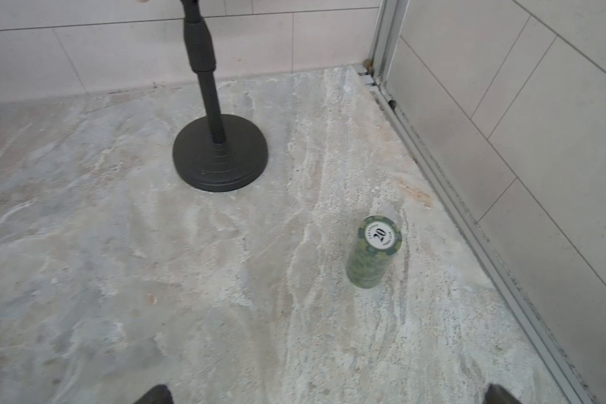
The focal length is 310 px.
Q: Okay, and how long is the small dark green cylinder at (372, 252)? Report lengths in cm. Digits only.
A: 7
Q: What's the depth to the small dark green cylinder at (372, 252)? Report lengths in cm. Digits only.
A: 27
Q: Looking at the small dark green cylinder at (372, 252), how wide is it? Report lengths in cm. Digits only.
A: 3
